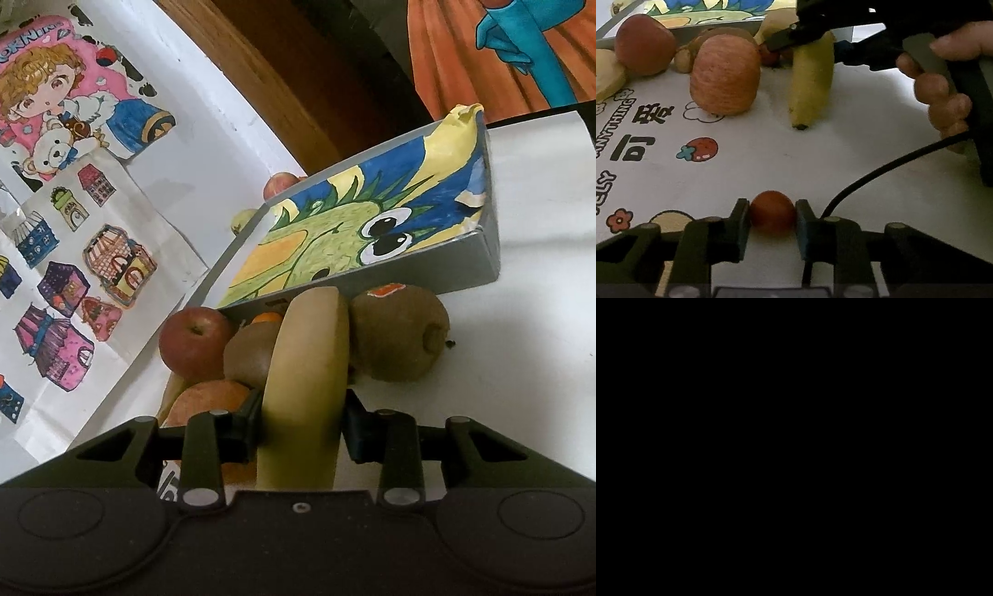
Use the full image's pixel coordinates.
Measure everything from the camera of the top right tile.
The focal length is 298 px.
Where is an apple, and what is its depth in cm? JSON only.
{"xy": [725, 75], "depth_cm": 22.0}
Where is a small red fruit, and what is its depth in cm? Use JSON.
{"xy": [771, 216], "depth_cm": 13.9}
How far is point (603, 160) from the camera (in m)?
0.206
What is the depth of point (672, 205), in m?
0.177
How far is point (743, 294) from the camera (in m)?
0.059
